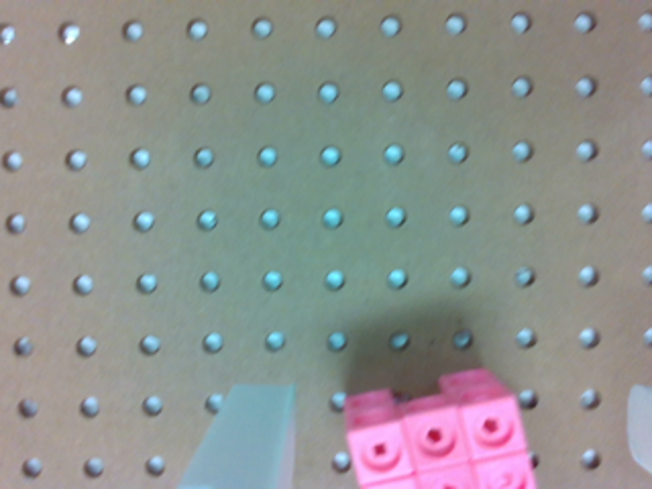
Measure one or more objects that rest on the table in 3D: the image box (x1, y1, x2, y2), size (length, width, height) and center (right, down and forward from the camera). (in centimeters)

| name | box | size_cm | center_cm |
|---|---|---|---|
| pink plastic block | [438, 369, 505, 395] | [2.1, 0.4, 2.1] | [5.4, 5.2, 24.2] |

